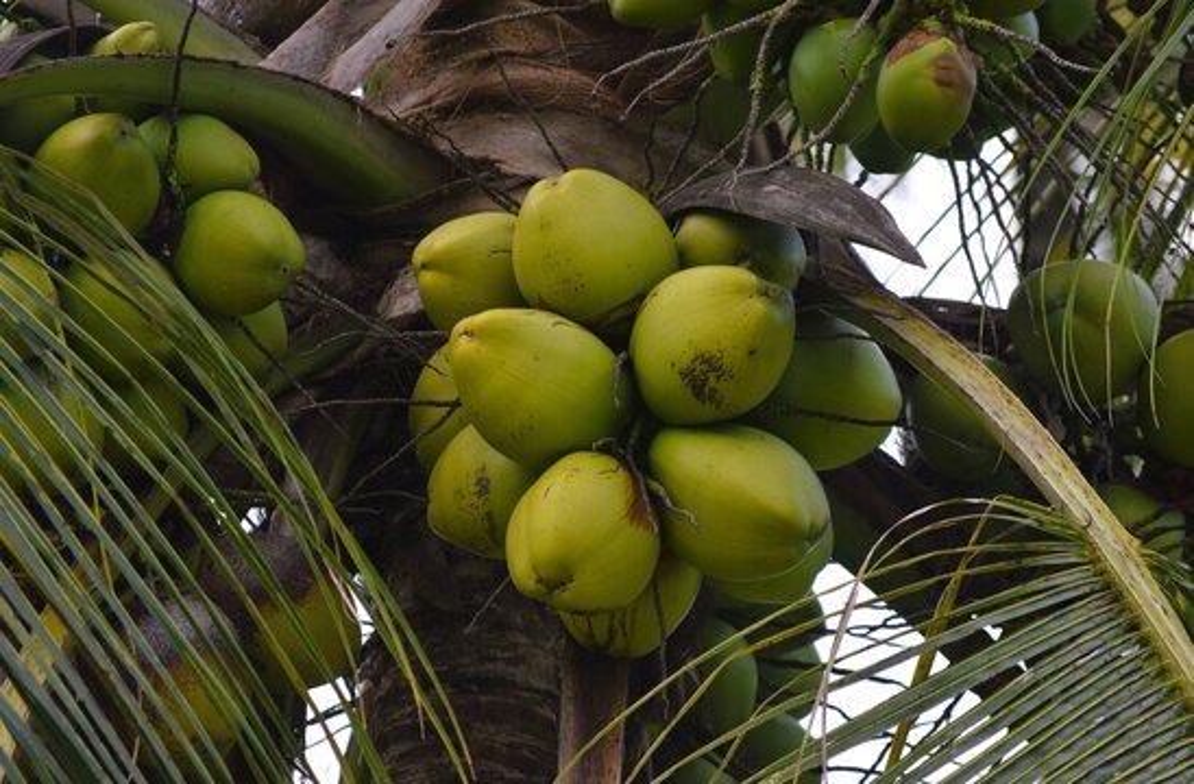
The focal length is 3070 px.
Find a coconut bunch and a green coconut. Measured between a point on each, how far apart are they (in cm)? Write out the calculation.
Coconut bunch: pixel (632, 403), depth ≈ 374.4 cm
Green coconut: pixel (539, 384), depth ≈ 365.3 cm
Gap across the image ≈ 11.5 cm
Depth gap = 374.4 - 365.3 = 9.1 cm
Total distance = sqrt(gap across the image^2 + depth gap^2) = sqrt(11.5^2 + 9.1^2) = 14.7 cm
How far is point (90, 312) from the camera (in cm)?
375.9
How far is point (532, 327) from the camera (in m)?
3.681
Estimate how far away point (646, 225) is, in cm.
382.5
